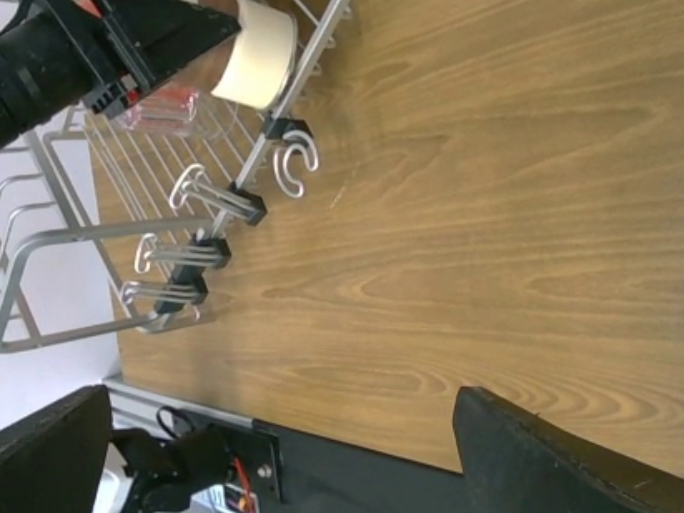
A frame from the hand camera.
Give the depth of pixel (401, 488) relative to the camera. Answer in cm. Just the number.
55

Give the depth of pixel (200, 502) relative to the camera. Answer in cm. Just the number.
79

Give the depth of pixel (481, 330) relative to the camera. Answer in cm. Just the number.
48

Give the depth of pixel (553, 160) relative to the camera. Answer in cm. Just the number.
42

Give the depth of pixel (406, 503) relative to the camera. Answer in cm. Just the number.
55

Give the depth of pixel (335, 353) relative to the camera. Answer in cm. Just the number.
59

